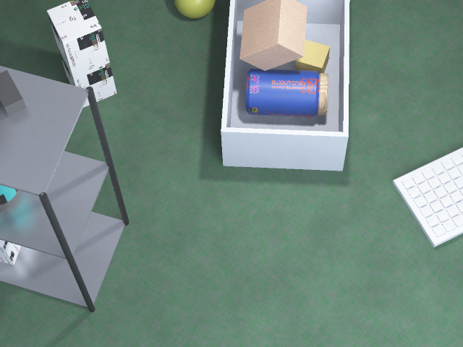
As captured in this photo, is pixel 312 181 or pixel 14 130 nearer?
pixel 14 130

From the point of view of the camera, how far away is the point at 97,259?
5.454 feet

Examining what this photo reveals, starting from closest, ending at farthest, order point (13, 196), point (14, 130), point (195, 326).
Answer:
point (14, 130) < point (13, 196) < point (195, 326)

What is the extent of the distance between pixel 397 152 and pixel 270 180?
8.63 inches

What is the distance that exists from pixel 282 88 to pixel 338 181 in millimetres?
179

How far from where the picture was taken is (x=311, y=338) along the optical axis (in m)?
1.603

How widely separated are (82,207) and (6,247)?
0.200 metres

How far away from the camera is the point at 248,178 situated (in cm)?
172.7

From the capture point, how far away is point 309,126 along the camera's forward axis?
176.5cm

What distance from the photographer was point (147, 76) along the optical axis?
5.971 feet

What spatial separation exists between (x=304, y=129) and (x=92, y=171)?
16.72 inches

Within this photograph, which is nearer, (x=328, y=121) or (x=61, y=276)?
(x=61, y=276)

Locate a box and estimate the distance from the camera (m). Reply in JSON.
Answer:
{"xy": [273, 33], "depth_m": 1.648}

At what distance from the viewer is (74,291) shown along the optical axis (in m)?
1.639

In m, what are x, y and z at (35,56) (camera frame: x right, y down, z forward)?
(-0.350, -0.209, 1.844)

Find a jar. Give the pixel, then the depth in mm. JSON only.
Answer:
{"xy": [286, 92], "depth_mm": 1712}

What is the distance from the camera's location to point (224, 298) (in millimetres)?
1635

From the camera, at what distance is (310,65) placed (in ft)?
5.797

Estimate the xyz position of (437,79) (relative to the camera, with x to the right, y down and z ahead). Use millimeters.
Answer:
(359, -165, 1805)
